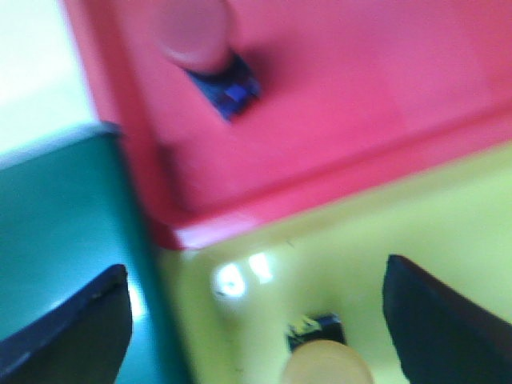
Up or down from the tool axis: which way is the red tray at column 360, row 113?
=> Up.
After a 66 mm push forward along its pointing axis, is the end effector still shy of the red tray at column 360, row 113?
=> Yes.
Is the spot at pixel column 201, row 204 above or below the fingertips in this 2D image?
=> Above.
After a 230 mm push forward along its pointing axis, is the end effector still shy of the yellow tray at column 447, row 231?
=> No.
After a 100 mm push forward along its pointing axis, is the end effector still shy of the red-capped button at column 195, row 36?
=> No.
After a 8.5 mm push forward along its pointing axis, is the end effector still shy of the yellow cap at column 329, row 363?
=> Yes.
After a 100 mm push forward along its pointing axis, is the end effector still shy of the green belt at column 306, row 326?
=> No.
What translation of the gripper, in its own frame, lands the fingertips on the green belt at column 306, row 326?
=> Right 27 mm / down 80 mm / forward 77 mm.
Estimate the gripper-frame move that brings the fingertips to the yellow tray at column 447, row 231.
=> Right 108 mm / down 33 mm / forward 99 mm.
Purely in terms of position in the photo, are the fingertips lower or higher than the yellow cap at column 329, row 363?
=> Higher.
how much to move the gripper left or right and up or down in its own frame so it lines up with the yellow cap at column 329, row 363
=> Right 27 mm / down 48 mm.
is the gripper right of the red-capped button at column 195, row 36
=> Yes.
